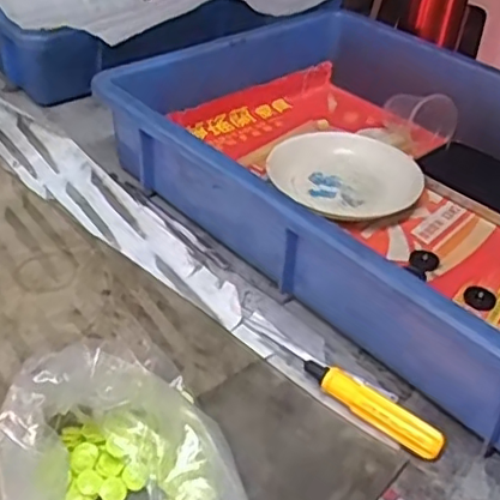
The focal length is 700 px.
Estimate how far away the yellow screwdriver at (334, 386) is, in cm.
39.3
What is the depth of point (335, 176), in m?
0.540
